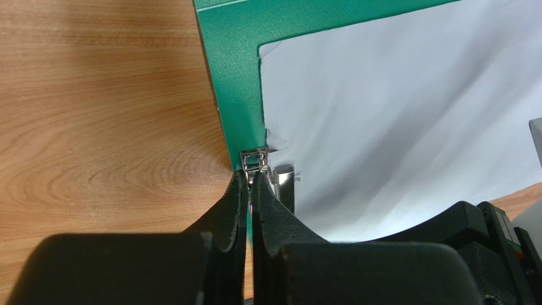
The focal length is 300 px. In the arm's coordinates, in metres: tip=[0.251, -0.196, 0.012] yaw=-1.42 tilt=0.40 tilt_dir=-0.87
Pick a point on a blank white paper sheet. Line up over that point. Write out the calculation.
Blank white paper sheet: pixel (401, 94)
Going straight down, the gripper lands at: (246, 172)
Gap right in the image ≈ 0.082 m
Gap up in the image ≈ 0.033 m
Image right, in the arm's axes = (cos(yaw), sin(yaw)) = (cos(-1.42), sin(-1.42)) = (0.150, -0.989)
Image up, in the arm's axes = (-sin(yaw), cos(yaw)) = (0.989, 0.150)
Move = gap right × image right + gap up × image up = 0.082 × (0.150, -0.989) + 0.033 × (0.989, 0.150) = (0.045, -0.076) m
Goal = tip + move = (0.251, -0.196) + (0.045, -0.076) = (0.296, -0.272) m
Length of the move = √(0.045² + (-0.076)²) = 0.088 m
Lined up before moving (within 0.02 m)? 0.088 ≥ 0.02, so no
